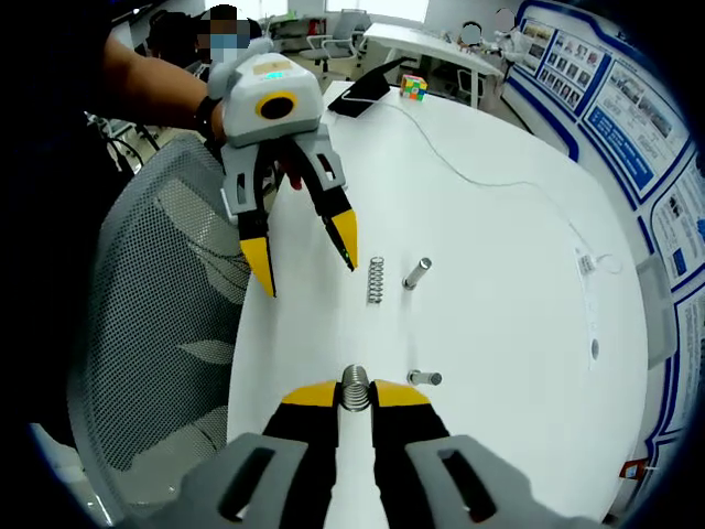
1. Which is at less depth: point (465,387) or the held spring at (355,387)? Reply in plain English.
Comparing point (465,387) with the held spring at (355,387), the nearer to the camera is the held spring at (355,387).
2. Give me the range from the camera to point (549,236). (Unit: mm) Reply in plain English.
Along the camera's viewing axis, point (549,236) is 328 millimetres out.
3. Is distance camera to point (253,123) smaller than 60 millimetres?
Nope
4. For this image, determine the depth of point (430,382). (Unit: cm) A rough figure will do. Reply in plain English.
In this image, the depth of point (430,382) is roughly 17 centimetres.
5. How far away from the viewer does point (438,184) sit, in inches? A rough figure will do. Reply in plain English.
Measured from the camera, point (438,184) is 13 inches away.
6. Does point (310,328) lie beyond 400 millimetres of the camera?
Nope
